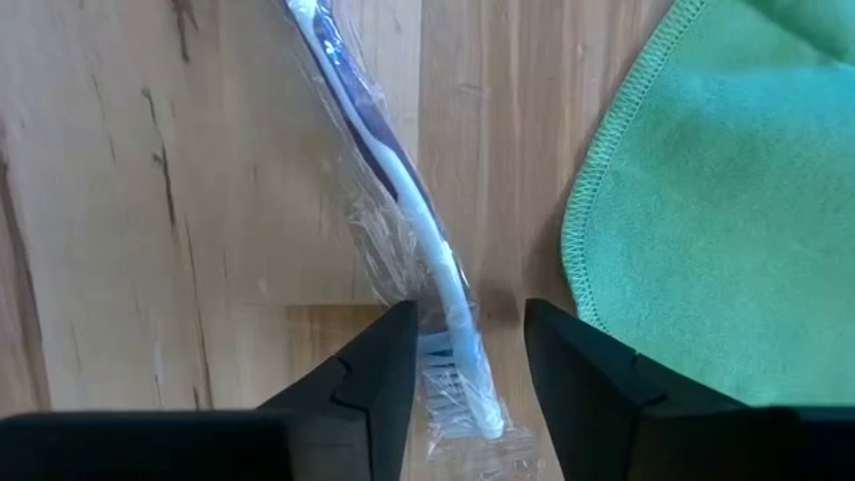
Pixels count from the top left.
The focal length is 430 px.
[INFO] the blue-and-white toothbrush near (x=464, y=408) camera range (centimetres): 10.3
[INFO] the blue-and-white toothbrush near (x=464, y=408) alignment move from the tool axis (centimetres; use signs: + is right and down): -0.4, +1.8
